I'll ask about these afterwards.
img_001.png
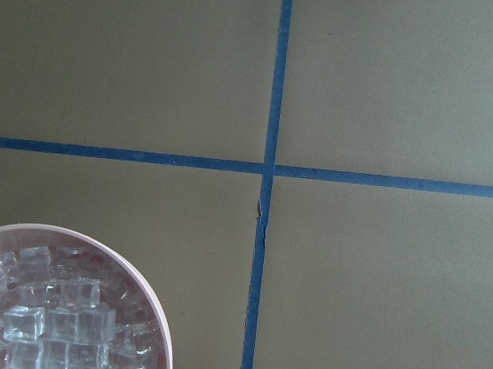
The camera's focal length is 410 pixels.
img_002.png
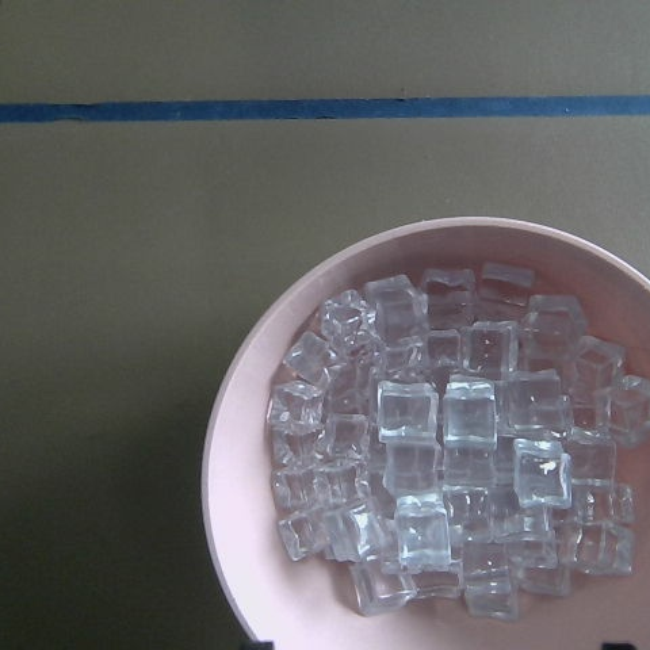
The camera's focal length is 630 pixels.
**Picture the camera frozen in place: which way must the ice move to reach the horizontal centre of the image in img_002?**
Left.

